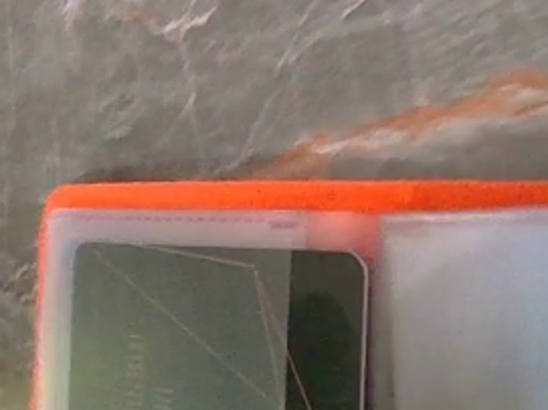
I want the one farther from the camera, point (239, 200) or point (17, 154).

point (17, 154)

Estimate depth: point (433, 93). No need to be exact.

approx. 10 cm

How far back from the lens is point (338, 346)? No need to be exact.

approx. 10 cm

